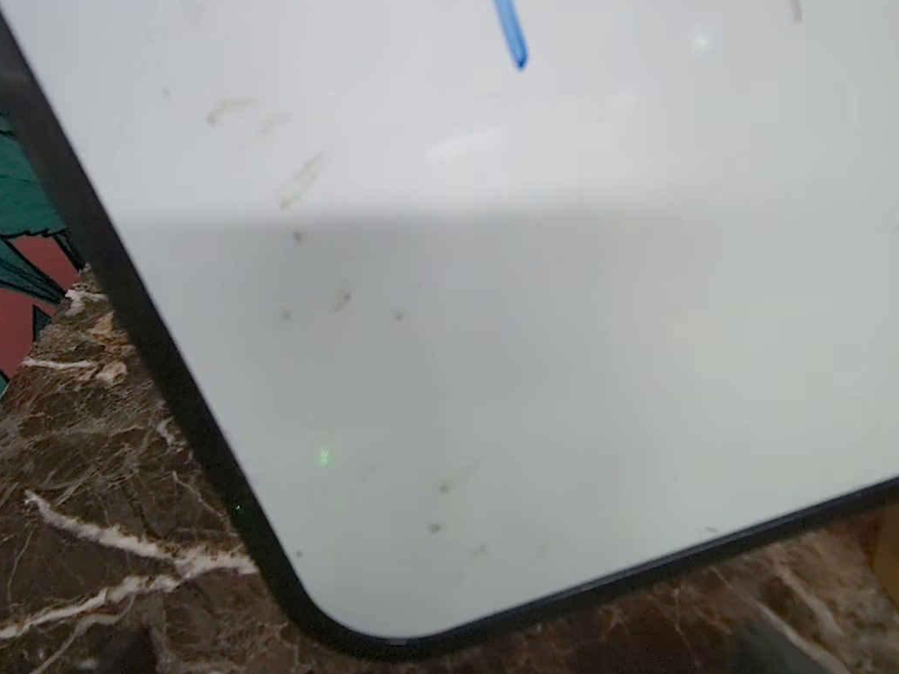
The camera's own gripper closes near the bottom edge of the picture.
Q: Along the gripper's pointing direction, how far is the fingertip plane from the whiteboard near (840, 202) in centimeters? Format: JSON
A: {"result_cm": 2.2}
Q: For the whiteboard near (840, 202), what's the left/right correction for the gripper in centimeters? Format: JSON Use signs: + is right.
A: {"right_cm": 6.0}
